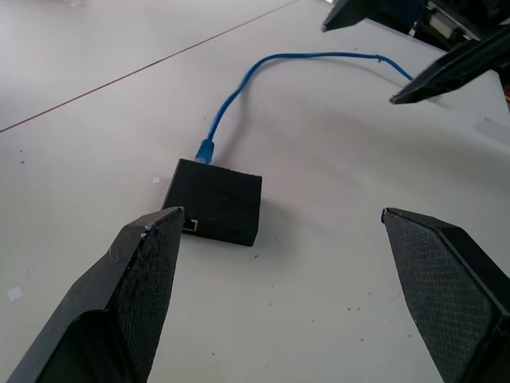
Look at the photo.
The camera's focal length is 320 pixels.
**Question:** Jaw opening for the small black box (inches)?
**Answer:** 2.1 inches

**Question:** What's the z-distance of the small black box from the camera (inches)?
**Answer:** 7.2 inches

